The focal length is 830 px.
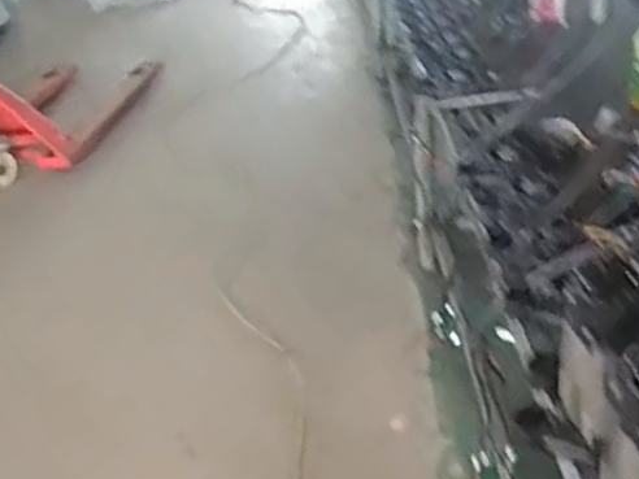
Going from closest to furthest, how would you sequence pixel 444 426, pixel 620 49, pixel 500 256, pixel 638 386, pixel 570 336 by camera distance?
pixel 638 386 < pixel 570 336 < pixel 500 256 < pixel 620 49 < pixel 444 426

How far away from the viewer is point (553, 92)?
157.5cm

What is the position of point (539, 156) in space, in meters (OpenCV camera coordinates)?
(0.432, -0.163, 1.615)

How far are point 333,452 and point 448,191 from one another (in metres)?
0.860

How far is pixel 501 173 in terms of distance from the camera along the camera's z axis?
1.635m

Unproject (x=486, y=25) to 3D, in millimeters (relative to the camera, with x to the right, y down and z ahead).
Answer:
(494, -634, 2426)

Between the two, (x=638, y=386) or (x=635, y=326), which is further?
(x=635, y=326)

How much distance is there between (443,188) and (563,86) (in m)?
1.053

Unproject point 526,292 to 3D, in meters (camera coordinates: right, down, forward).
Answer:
(0.308, 0.079, 1.235)

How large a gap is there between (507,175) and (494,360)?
36.7cm

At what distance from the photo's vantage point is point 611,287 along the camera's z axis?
3.013 feet

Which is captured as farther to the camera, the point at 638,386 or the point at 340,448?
the point at 340,448

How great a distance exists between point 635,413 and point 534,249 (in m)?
0.530

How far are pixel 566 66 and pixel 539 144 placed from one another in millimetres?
158

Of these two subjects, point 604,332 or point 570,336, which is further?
point 570,336

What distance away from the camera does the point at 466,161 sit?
1.685 metres

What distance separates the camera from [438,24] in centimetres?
239.9

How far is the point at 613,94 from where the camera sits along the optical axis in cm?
180.0

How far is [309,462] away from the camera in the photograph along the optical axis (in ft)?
7.804

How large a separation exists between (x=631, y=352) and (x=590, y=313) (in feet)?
0.257

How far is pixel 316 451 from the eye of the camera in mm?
2405

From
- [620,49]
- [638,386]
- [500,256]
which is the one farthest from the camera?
[620,49]

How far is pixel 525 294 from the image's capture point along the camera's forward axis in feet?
4.049
